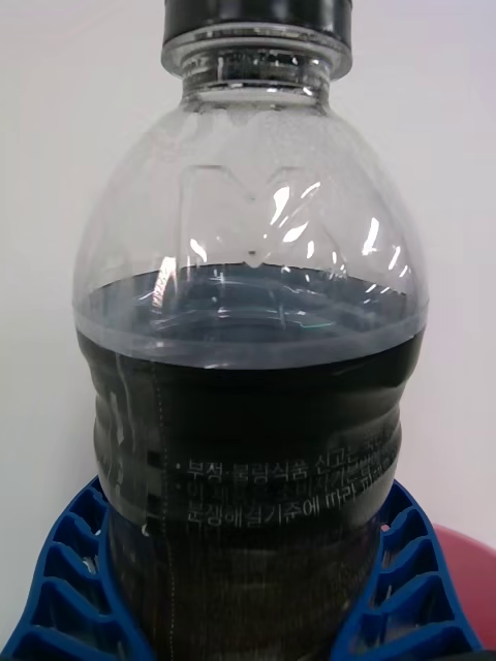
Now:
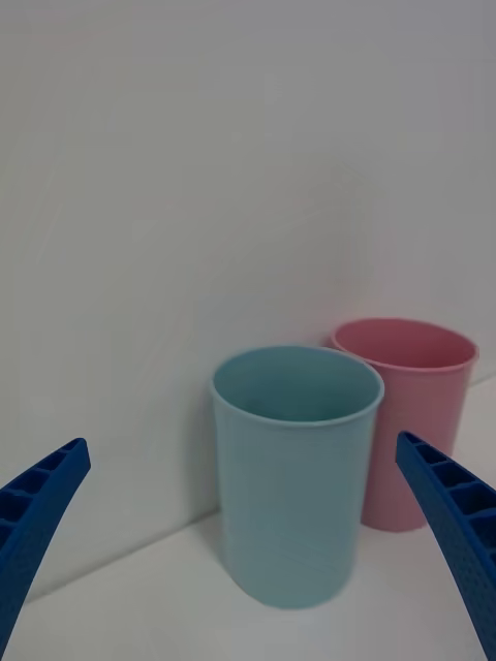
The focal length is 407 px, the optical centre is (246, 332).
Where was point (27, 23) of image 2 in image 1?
out of view
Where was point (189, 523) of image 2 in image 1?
out of view
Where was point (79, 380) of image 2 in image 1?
out of view
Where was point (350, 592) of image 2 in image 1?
out of view
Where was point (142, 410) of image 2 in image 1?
out of view
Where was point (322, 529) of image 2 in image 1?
out of view
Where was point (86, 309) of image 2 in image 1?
out of view
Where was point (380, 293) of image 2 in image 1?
[410, 479]
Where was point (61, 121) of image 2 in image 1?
out of view
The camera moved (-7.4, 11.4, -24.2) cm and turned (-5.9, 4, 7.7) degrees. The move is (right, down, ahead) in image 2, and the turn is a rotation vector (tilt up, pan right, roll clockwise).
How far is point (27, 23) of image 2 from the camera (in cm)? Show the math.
Match in image 1: out of view, so can't triangulate
Depth by eye ≈ 28.7 cm
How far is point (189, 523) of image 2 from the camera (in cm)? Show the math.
Match in image 1: out of view, so can't triangulate
Depth by eye ≈ 49.1 cm
